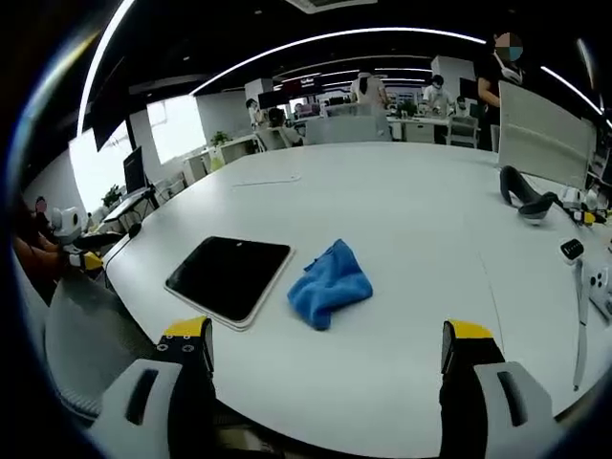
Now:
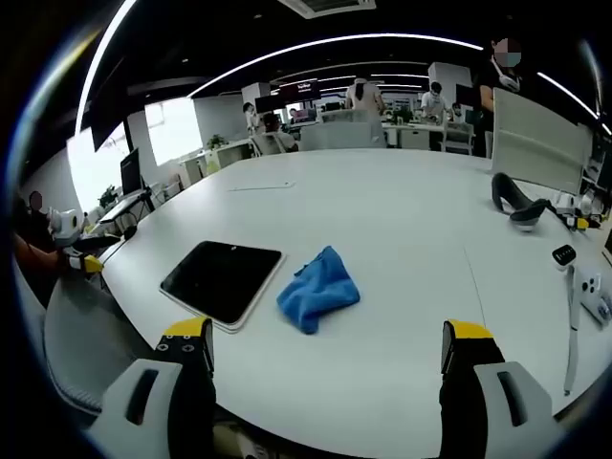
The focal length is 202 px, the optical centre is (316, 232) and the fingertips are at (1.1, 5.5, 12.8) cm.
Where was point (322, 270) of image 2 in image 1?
[333, 264]
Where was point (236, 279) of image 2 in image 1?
[244, 275]
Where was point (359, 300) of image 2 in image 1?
[372, 295]
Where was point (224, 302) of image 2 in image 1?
[231, 299]
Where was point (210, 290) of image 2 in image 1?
[217, 287]
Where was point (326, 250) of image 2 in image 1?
[337, 243]
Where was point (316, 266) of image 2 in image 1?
[326, 260]
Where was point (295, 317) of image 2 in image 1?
[306, 313]
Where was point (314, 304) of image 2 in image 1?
[326, 299]
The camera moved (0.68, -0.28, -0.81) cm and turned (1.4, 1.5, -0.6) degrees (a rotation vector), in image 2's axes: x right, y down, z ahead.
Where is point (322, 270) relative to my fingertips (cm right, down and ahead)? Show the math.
In image 1: (333, 264)
Lens distortion: small
Corrected for the turn = (333, 264) rotated by (-1.4, -1.5, 0.6) degrees = (327, 269)
Parallax in x = 327 - 322 = 5 px, too small to triangulate
Estimated depth ≈ 26.6 cm
Right of the camera = (x - centre x) · depth / focal length = (322 - 316) · 26.6 / 202 = 0.8 cm
Down from the camera = (y - centre y) · depth / focal length = (270 - 232) · 26.6 / 202 = 5.0 cm
Offset = (right, down, depth) - fingertips = (0.8, 5.0, 26.6) - (1.1, 5.5, 12.8) = (-0.3, -0.5, 13.8) cm
If I closed now, would that point be between the fingertips? no
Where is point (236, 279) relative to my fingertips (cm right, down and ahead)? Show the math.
In image 1: (244, 275)
Lens distortion: small
Corrected for the turn = (244, 275) rotated by (-1.4, -1.5, 0.6) degrees = (237, 280)
Parallax in x = 237 - 236 = 1 px, too small to triangulate
Estimated depth ≈ 29.7 cm
Right of the camera ≈ -12.6 cm
Down from the camera ≈ 7.6 cm
Offset = (right, down, depth) - fingertips = (-12.6, 7.6, 29.7) - (1.1, 5.5, 12.8) = (-13.7, 2.1, 16.9) cm
If I closed now, would that point be between the fingertips? no
